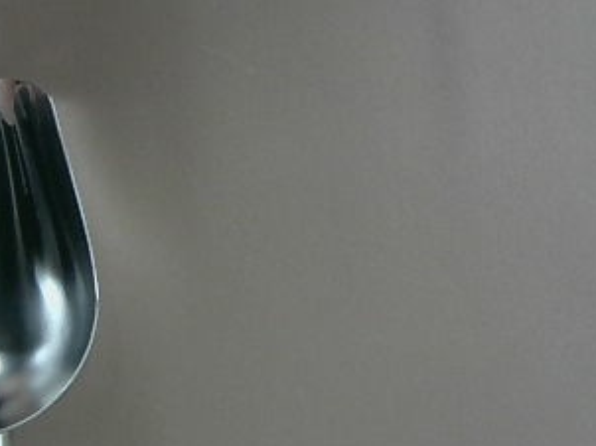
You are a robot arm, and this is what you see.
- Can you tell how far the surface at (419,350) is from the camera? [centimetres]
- 40.5 cm.
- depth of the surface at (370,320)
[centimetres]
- 40.4 cm.
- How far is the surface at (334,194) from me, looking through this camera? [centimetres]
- 40.1 cm.
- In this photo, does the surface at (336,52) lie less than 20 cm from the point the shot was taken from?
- No.
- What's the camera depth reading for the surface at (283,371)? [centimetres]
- 40.5 cm.
